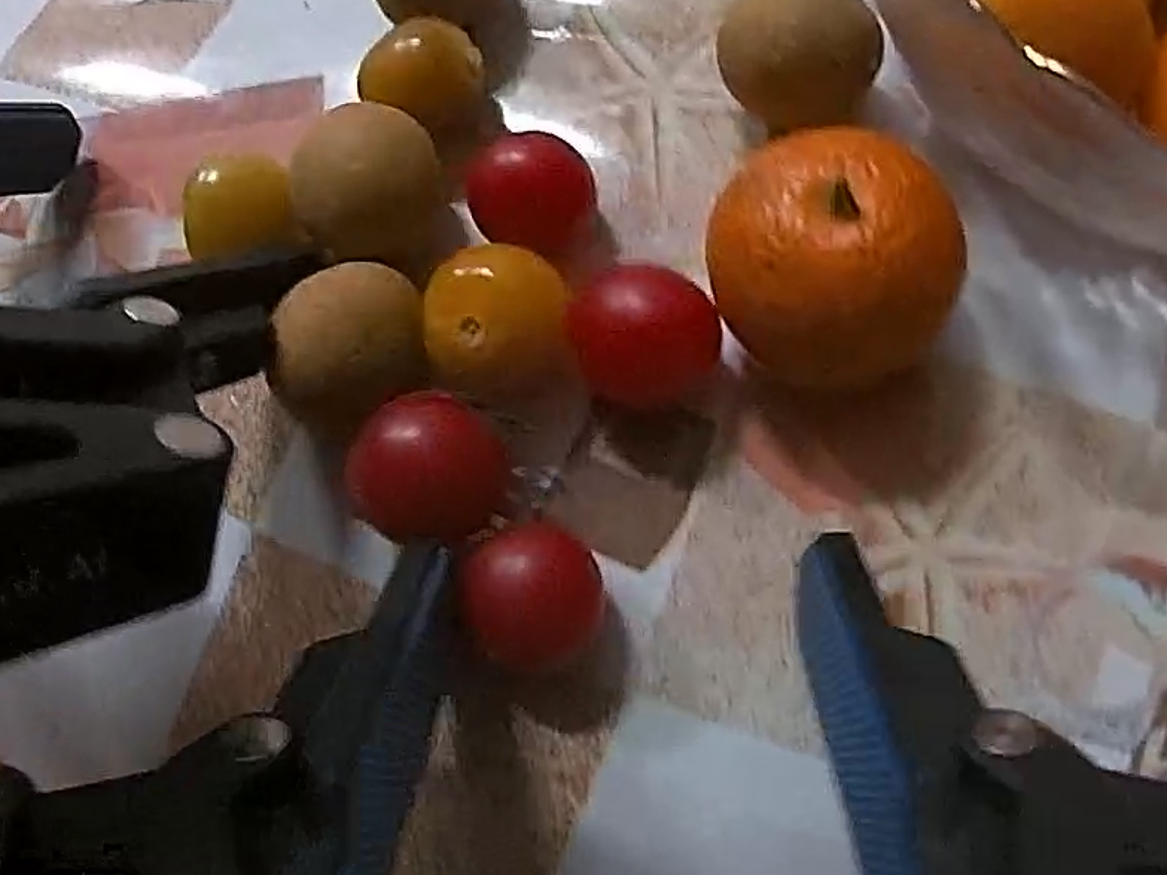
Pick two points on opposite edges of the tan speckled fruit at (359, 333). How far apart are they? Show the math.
Physical size ~ 2.5 cm
Edge pixels: (275, 387), (418, 297)
Size in pixels = sqrt((418 - 275)**2 + (387 - 297)**2) = 169 px
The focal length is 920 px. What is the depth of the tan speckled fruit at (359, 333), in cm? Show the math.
Distance from the camera = focal length * physical size / size in pixels = 920 * 2.5 / 169 = 13.6 cm
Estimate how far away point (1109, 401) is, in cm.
12.9
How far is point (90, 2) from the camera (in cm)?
18.8
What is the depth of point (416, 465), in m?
0.120
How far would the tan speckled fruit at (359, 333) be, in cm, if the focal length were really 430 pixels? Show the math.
Distance from the camera = focal length * physical size / size in pixels = 430 * 2.5 / 169 = 6.4 cm
